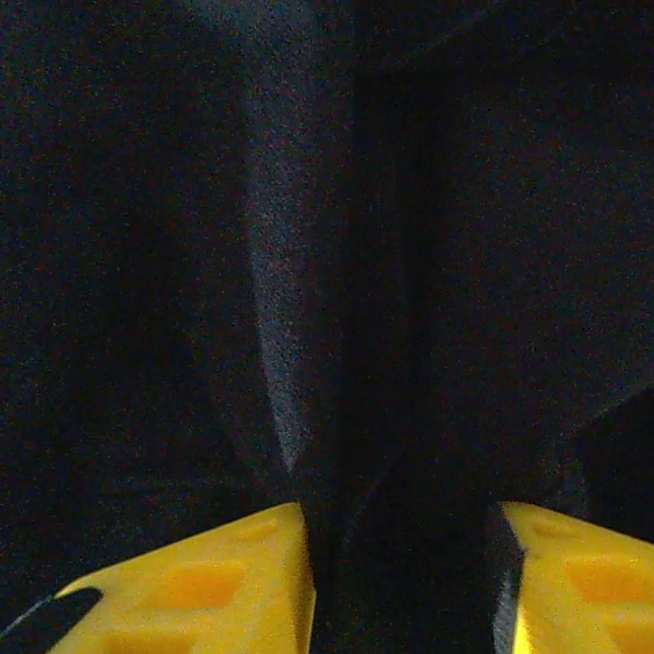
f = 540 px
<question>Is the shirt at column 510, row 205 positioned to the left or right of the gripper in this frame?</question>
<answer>right</answer>
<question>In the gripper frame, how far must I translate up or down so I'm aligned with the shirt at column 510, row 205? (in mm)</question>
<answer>48 up</answer>
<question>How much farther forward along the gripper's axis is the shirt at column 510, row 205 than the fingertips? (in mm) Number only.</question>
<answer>36</answer>
